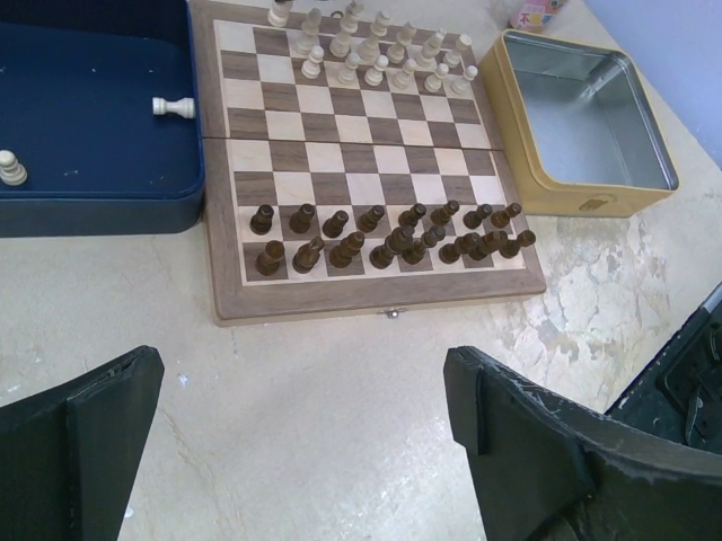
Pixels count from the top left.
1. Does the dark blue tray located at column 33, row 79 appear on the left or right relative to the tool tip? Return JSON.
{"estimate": "left"}
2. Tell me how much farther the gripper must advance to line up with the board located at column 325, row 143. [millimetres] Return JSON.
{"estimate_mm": 275}
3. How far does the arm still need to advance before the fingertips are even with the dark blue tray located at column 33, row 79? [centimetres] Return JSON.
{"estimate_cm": 28.0}
